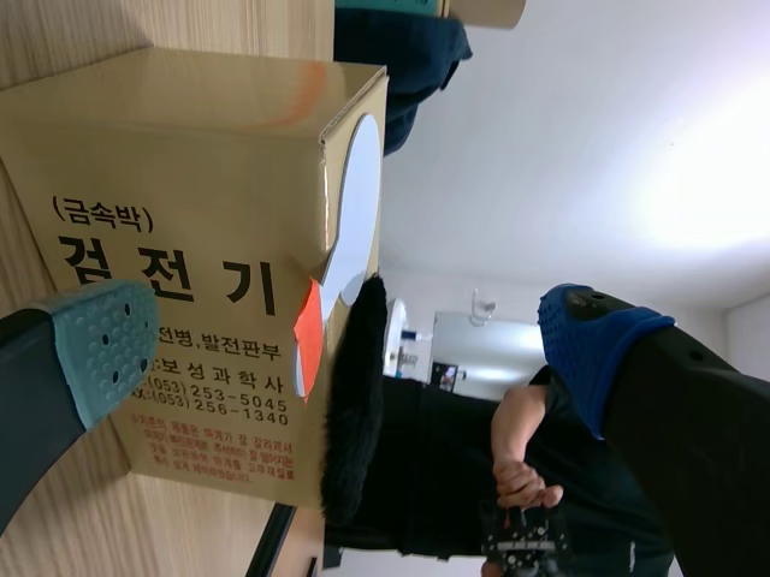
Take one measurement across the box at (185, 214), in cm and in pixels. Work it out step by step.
Actual size ≈ 18.8 cm
Edges: (166, 478), (197, 53)
Size in pixels = √((197 - 166)² + (478 - 53)²) = 426 px
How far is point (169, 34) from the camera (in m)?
0.218
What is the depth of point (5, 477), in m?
0.071
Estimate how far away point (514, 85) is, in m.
1.242
